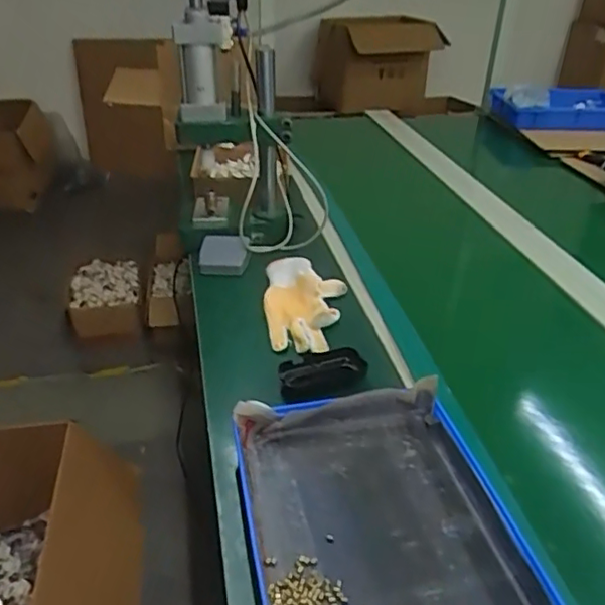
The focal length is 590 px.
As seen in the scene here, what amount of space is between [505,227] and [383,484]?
77.6 centimetres

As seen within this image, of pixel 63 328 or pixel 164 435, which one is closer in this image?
pixel 164 435

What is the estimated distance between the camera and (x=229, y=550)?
0.554 meters

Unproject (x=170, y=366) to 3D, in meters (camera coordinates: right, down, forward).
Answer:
(-0.435, 0.213, 1.954)

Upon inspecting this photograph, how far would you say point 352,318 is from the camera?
87.7 cm

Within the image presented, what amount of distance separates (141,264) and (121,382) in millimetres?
602

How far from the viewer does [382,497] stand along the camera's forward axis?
587mm

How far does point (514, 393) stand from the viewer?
73.28 inches

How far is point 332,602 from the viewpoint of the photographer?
1.637 feet

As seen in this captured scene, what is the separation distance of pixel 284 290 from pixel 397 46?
2053mm

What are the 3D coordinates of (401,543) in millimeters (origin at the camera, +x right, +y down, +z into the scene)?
(92, 224, 550)

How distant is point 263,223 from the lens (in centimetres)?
109.3

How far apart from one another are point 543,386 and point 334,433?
52.91 inches

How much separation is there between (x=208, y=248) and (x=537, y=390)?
4.072ft

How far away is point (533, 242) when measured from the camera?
45.24 inches

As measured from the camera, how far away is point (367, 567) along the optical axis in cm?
52.8

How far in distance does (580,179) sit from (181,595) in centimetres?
141.5

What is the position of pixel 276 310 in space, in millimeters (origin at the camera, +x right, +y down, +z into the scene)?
(-40, 12, 898)

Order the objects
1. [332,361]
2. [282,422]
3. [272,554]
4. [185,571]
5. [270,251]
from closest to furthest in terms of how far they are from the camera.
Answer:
[272,554] → [282,422] → [332,361] → [270,251] → [185,571]

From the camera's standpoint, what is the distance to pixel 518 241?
1.184 meters

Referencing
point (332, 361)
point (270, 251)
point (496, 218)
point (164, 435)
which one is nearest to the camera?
point (332, 361)

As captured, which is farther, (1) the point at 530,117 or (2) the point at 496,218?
(1) the point at 530,117

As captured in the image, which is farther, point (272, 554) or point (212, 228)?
point (212, 228)
